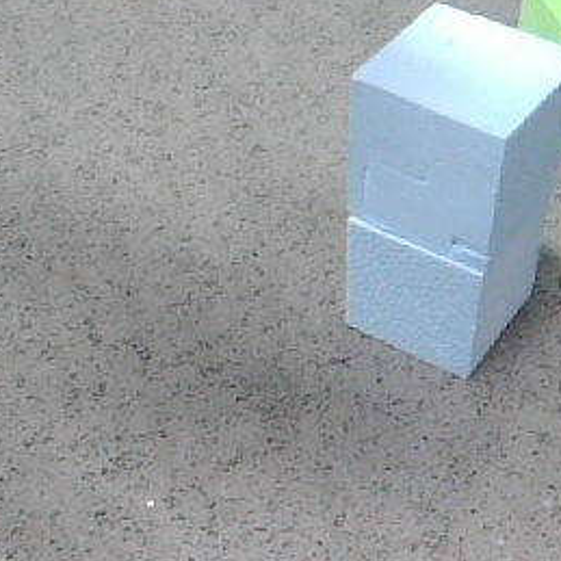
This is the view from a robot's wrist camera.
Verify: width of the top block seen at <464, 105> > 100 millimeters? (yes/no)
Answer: no
